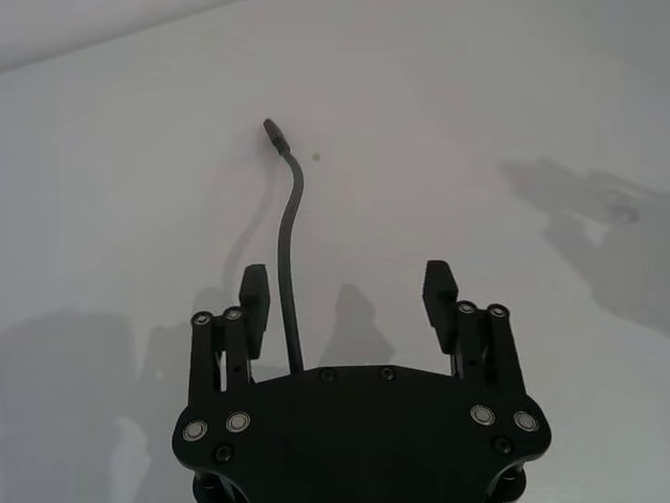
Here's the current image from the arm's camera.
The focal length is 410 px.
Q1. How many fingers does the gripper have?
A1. Two

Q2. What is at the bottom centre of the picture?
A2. It is the black body of a robot gripper.

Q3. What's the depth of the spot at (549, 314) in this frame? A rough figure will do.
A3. 0.25 m.

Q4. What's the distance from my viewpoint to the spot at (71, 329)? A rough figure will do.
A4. 0.27 m.

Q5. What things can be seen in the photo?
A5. A black gripper, a thin dark cable-like object, a pale surface, shadows

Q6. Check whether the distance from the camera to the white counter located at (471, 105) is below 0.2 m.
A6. No.

